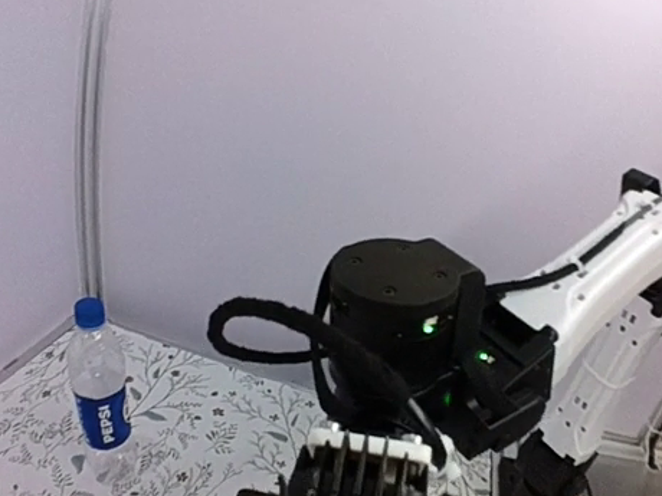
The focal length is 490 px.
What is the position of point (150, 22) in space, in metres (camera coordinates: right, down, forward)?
(-0.276, -0.341, 0.658)

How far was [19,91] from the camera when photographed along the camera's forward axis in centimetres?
57.0

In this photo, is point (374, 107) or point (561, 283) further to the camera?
point (374, 107)

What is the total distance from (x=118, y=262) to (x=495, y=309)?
716 millimetres

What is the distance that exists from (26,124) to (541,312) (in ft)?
2.264

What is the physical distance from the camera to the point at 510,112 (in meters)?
0.575

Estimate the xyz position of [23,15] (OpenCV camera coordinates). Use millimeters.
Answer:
(-419, -317, 528)

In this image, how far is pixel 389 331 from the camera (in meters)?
0.193

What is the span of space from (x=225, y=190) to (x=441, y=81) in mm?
346

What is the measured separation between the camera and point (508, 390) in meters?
0.243

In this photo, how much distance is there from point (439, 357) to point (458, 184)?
0.451 metres

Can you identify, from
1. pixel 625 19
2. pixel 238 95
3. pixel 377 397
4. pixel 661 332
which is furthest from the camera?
pixel 238 95

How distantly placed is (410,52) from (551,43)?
0.588ft

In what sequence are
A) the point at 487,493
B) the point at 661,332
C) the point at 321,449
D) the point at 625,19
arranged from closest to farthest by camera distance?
1. the point at 321,449
2. the point at 661,332
3. the point at 625,19
4. the point at 487,493

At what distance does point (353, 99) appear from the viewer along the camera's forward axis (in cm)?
62.3

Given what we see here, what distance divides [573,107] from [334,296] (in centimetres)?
50.1

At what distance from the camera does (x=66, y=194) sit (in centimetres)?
73.7

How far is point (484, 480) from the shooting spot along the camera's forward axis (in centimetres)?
59.3

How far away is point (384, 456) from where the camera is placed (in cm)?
11.7

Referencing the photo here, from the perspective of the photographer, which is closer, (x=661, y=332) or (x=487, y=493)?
(x=661, y=332)

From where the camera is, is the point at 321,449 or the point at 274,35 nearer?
the point at 321,449

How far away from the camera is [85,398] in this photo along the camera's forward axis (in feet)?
1.440

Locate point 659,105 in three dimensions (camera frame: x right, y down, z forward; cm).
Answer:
(41.7, -18.9, 51.4)
